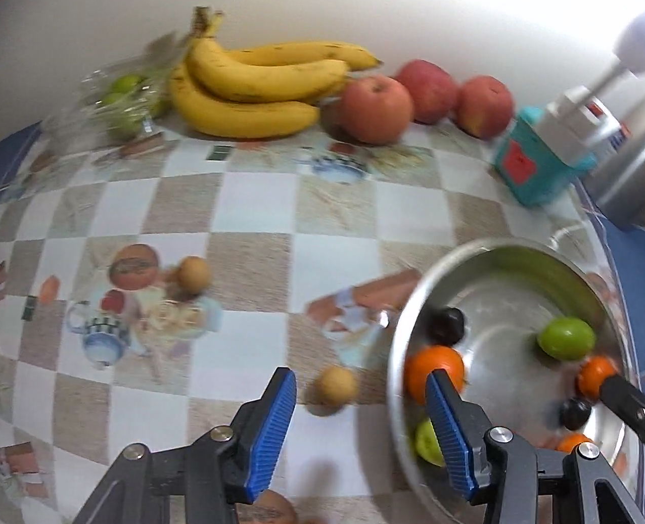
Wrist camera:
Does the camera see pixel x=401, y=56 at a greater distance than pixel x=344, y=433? yep
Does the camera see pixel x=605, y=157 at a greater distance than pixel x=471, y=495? yep
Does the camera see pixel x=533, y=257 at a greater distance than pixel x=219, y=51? nope
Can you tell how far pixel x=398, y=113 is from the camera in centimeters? approximately 25.6 cm
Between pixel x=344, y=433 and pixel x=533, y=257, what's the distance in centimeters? approximately 20.0 cm
